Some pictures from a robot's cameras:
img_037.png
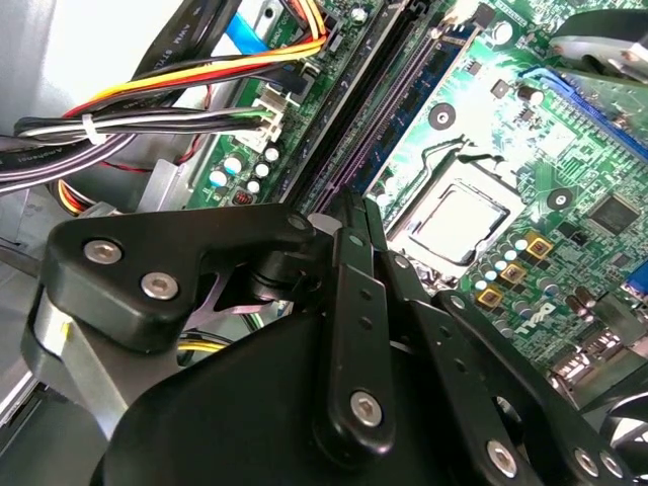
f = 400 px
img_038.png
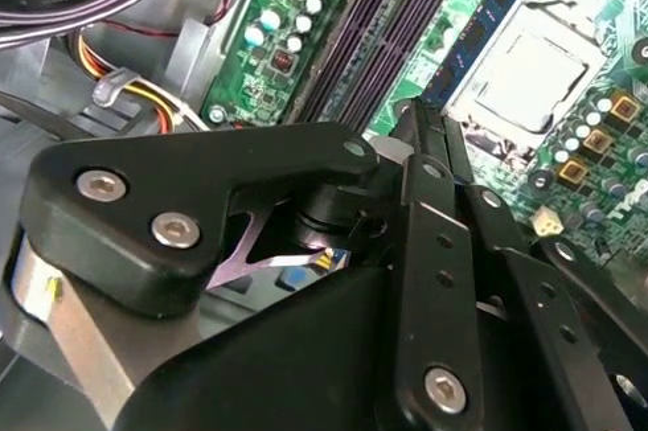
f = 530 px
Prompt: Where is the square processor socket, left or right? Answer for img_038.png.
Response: right

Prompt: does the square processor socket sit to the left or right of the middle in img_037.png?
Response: right

